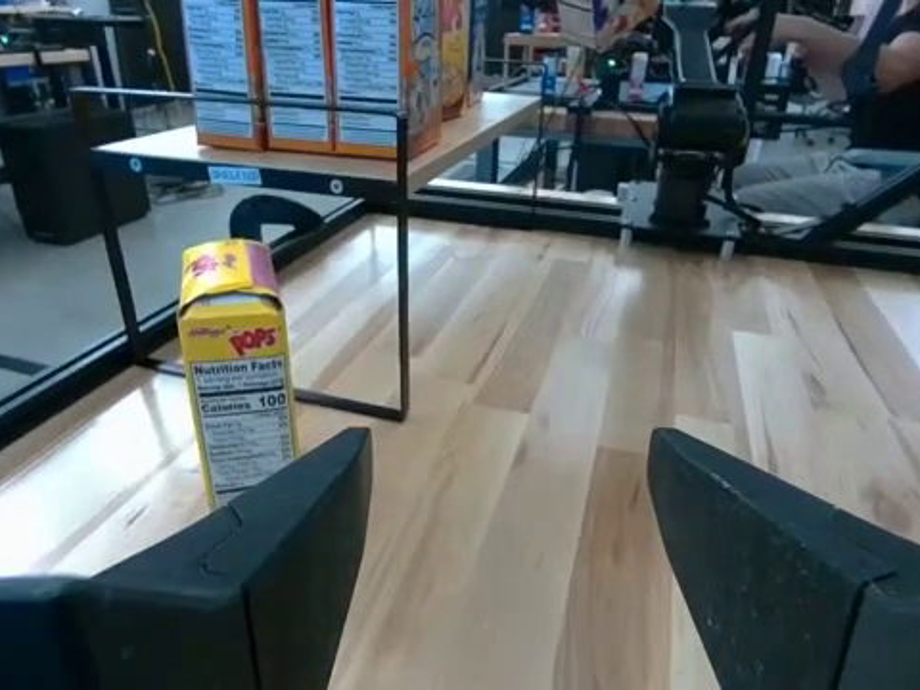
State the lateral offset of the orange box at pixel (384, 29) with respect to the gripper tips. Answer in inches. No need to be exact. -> 2in to the left, approximately.
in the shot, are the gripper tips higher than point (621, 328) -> No.
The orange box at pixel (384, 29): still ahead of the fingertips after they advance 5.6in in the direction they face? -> Yes
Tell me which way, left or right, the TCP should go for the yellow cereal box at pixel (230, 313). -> Left, that's it.
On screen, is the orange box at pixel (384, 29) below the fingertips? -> No.
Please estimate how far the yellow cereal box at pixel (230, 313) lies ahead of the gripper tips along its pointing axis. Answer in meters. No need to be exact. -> 0.13m or so.
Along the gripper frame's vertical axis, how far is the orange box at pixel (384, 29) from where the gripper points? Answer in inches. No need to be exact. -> Shift 4in up.
